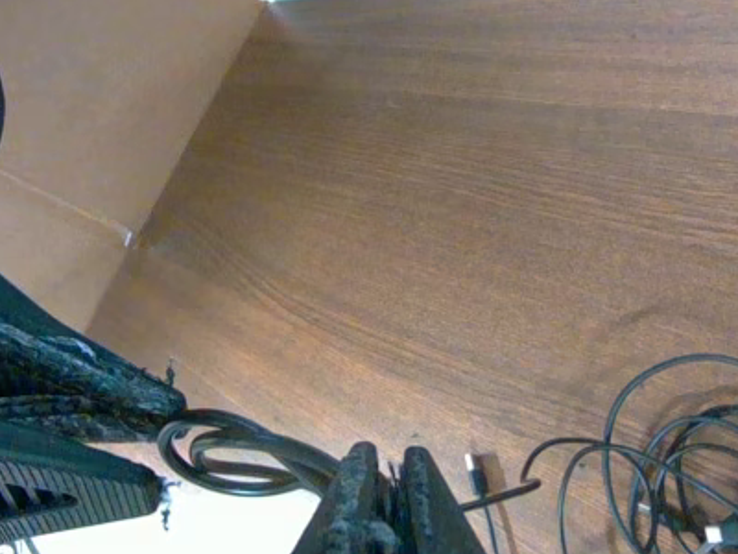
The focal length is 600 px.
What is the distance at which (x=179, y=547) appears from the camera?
596mm

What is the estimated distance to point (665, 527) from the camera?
1.153 feet

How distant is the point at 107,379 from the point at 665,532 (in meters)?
0.34

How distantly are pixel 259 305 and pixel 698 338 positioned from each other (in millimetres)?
435

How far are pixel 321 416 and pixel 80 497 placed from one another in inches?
17.19

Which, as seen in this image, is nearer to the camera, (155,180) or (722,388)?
(722,388)

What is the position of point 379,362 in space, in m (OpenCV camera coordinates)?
(0.010, 0.075, 0.531)

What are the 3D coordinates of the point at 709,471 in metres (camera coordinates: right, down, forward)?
(0.202, 0.115, 0.348)

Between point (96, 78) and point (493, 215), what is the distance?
57.7 centimetres

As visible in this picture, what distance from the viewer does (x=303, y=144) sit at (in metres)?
0.72

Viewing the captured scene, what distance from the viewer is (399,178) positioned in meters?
0.60

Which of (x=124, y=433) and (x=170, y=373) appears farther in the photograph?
(x=170, y=373)

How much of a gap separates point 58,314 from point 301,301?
16.58 inches

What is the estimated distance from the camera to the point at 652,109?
17.97 inches

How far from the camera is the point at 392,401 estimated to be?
1.665ft

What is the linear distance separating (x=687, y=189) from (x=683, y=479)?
0.20 m

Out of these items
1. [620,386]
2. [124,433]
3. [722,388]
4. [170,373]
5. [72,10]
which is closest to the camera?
[124,433]

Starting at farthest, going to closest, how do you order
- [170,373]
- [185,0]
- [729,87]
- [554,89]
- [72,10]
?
[185,0] > [72,10] > [170,373] > [554,89] > [729,87]

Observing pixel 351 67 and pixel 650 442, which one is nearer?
pixel 650 442

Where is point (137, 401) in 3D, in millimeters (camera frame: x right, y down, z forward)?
(-49, 27, 132)

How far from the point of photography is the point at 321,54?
77.0 cm

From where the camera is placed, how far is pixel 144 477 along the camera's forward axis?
12.2cm

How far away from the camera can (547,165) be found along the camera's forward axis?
49.9cm
